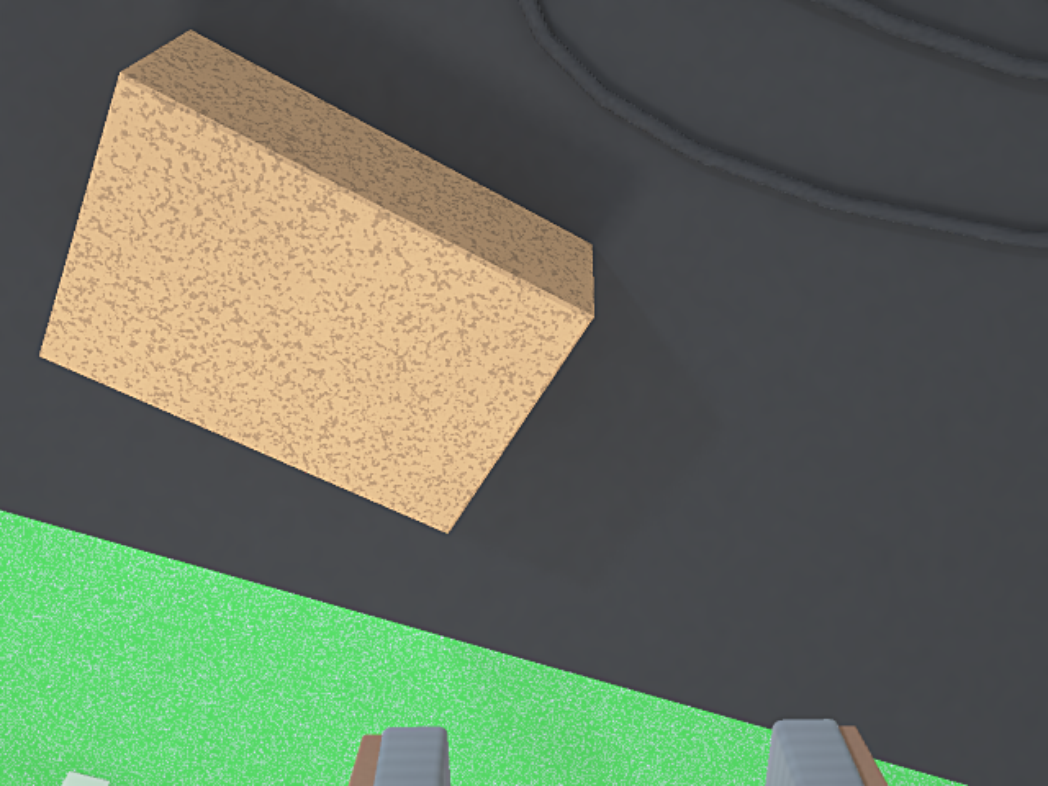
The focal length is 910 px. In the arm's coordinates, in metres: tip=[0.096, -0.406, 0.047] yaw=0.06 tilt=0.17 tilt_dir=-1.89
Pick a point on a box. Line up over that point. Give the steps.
Box: pixel (311, 284)
Spot straight below the gripper: (592, 259)
Error right in the picture ≈ -0.058 m
Error up in the picture ≈ 0.011 m (as if seen from straight overhead; perspective puts the point's pixel below the landing spot)
Picture right, in the arm's axes = (cos(yaw), sin(yaw)) = (cos(0.06), sin(0.06)) = (0.998, 0.060)
Picture up, in the arm's axes = (-sin(yaw), cos(yaw)) = (-0.060, 0.998)
Move = error right * picture right + error up * picture up = -0.058 * (0.998, 0.060) + 0.011 * (-0.060, 0.998) = (-0.059, 0.007) m
Target = tip + move = (0.096, -0.406) + (-0.059, 0.007) = (0.037, -0.399) m
Length of the move = sqrt((-0.059)^2 + 0.007^2) = 0.059 m
Lined up before the move (within 0.02 m)? 0.059 >= 0.02, so no
